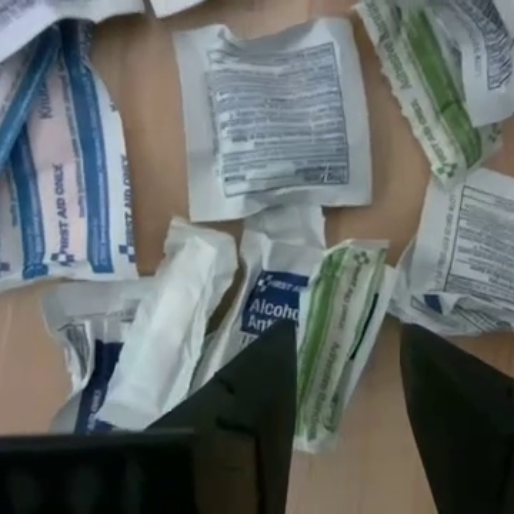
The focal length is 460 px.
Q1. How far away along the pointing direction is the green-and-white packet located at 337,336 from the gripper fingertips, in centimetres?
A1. 1.1 cm

